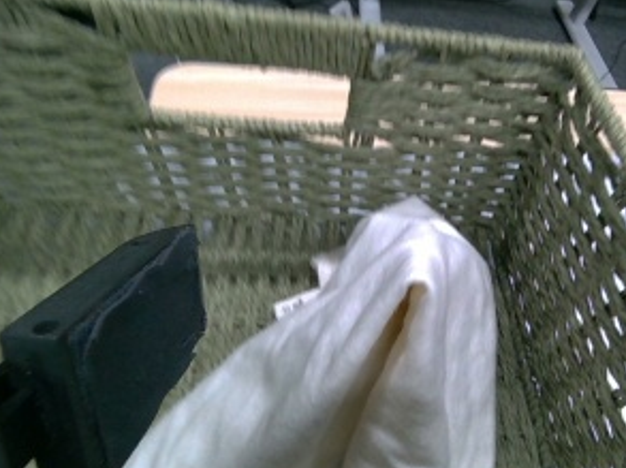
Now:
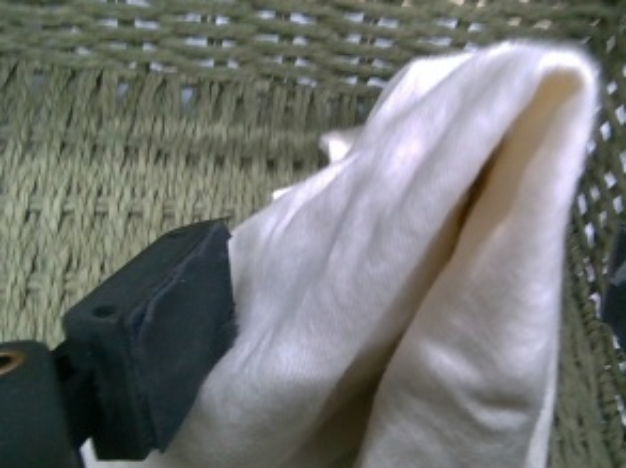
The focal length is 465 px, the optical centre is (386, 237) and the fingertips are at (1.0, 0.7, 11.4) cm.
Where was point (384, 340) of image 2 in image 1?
[345, 424]
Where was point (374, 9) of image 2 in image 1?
[349, 166]
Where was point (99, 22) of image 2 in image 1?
[145, 180]
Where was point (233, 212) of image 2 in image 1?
[244, 321]
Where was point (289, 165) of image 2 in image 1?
[287, 280]
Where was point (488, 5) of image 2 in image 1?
[433, 160]
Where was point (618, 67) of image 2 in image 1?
[533, 201]
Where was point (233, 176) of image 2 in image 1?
[243, 291]
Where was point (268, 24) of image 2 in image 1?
[270, 177]
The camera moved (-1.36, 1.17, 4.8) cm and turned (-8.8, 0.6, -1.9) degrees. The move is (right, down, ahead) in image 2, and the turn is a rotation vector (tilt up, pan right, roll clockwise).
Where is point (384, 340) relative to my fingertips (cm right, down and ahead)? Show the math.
Match in image 1: (345, 424)
Lens distortion: small
With the camera's turn undone = (345, 424) rotated by (8.8, -0.6, 1.9) degrees = (337, 344)
Shift in x = 337 - 384 = -47 px
Pixels from centre = 337 - 386 = -49 px
Depth = (focal length * move right - pixels from centre * move ahead) / shift = (465 * (-1.36) - (-49) * 4.8) / (-47) = (-632.4 - (-235.2)) / (-47) = -397.2 / (-47) = 8.5 cm
Right of the camera = (x - centre x) * depth / focal length = (384 - 386) * 8.5 / 465 = 0.0 cm
Down from the camera = (y - centre y) * depth / focal length = (340 - 237) * 8.5 / 465 = 1.9 cm
Offset = (right, down, depth) - fingertips = (0.0, 1.9, 8.5) - (1.0, 0.7, 11.4) = (-1.0, 1.2, -2.9) cm
Between the fingers? maybe
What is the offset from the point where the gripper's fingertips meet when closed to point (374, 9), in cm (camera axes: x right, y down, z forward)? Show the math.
Match in image 1: (349, 166)
Lens distortion: small
With the camera's turn undone = (349, 166) rotated by (8.8, -0.6, 1.9) degrees = (346, 89)
Shift in y = 89 - 9 = 80 px
Pixels from centre = 89 - 237 = -148 px
Depth = (focal length * move down - pixels from centre * move ahead) / shift = (465 * 1.17 - (-148) * 4.8) / 80 = (544.05 - (-710.4)) / 80 = 1254.45 / 80 = 15.7 cm
Right of the camera = (x - centre x) * depth / focal length = (374 - 386) * 15.7 / 465 = -0.4 cm
Down from the camera = (y - centre y) * depth / focal length = (9 - 237) * 15.7 / 465 = -7.7 cm
Offset = (right, down, depth) - fingertips = (-0.4, -7.7, 15.7) - (1.0, 0.7, 11.4) = (-1.4, -8.4, 4.3) cm
Between the fingers? no
